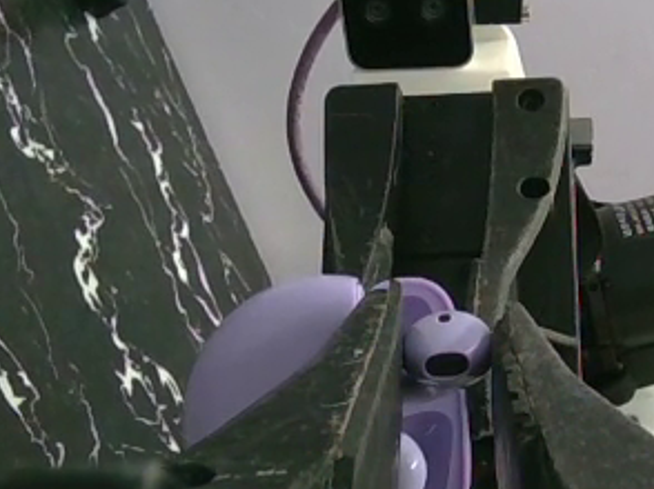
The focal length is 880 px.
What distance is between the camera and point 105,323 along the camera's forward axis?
1.458 ft

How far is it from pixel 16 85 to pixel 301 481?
41.3 centimetres

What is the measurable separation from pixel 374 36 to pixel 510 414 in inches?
7.94

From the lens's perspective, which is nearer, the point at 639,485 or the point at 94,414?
the point at 639,485

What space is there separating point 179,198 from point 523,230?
1.308 ft

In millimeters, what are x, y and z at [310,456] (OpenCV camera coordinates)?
(-1, 20, 83)

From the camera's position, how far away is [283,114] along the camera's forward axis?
0.700 metres

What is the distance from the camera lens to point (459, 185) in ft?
0.825

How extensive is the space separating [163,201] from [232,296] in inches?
3.44

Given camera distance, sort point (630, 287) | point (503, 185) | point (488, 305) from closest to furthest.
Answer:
point (488, 305)
point (503, 185)
point (630, 287)

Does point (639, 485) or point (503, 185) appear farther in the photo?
point (503, 185)

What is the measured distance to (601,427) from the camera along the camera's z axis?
0.286 feet

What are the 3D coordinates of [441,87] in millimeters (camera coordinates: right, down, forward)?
(37, -50, 275)

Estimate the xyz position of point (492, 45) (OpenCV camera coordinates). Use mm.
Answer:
(55, -66, 284)

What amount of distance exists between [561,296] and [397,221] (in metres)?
0.050

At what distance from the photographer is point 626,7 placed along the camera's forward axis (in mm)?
631

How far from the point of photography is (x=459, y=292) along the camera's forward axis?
0.242 metres

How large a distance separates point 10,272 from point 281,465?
1.093 feet

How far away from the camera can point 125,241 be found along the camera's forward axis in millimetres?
494

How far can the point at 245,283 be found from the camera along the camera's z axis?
2.091ft

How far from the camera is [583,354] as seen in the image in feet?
1.091

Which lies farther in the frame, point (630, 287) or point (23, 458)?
point (23, 458)

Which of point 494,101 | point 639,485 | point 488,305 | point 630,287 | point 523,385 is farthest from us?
point 630,287
